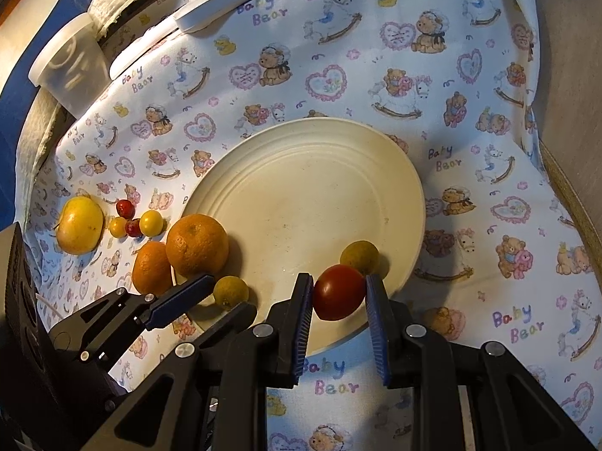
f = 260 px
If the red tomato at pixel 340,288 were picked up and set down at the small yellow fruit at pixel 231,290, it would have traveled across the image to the left.
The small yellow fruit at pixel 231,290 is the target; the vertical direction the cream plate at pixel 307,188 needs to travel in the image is down.
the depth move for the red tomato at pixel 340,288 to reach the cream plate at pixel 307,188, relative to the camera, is farther
